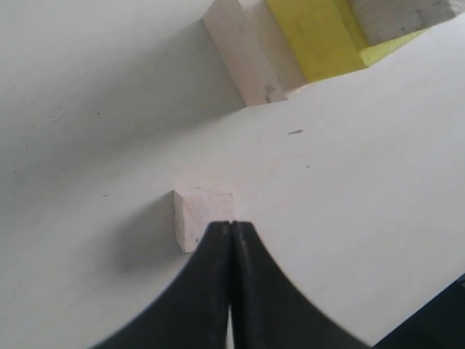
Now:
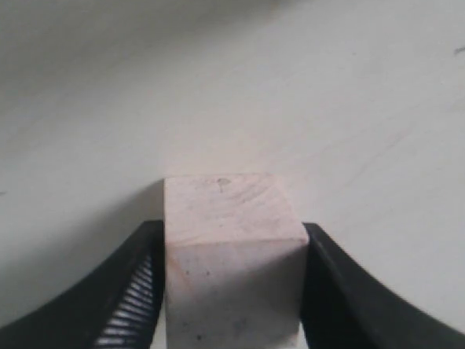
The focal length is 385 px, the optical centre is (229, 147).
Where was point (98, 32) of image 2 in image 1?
[152, 130]
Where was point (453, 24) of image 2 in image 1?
[284, 125]
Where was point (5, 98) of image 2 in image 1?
[115, 155]
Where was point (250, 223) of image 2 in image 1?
[211, 193]
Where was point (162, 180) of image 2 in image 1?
[173, 190]
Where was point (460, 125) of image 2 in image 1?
[297, 165]
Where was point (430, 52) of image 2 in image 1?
[278, 135]
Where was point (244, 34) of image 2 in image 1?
[205, 129]
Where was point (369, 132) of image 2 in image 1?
[259, 168]
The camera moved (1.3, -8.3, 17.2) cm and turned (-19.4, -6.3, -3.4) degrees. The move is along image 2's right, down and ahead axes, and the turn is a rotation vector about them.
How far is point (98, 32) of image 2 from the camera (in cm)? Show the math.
In image 1: (152, 130)
Lens distortion: small
Corrected for the turn = (152, 130) rotated by (19.4, 6.3, 3.4) degrees = (197, -10)
Disparity in x = 197 − 98 = 99 px
Pixels from centre = 197 − 229 = -32 px
Depth = (focal length × move right − pixels from centre × move ahead) / disparity = (385 × 1.3 − (-32) × 17.2) / 99 = (500.5 − (-550.4)) / 99 = 1050.9 / 99 = 10.6 cm
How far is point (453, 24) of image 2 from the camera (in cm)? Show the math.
In image 1: (284, 125)
Lens distortion: small
Corrected for the turn = (284, 125) rotated by (19.4, 6.3, 3.4) degrees = (340, -11)
Disparity in x = 340 − 453 = -113 px
Pixels from centre = 340 − 229 = 111 px
Depth = (focal length × move right − pixels from centre × move ahead) / disparity = (385 × 1.3 − 111 × 17.2) / (-113) = (500.5 − 1909.2) / (-113) = -1408.7 / (-113) = 12.5 cm
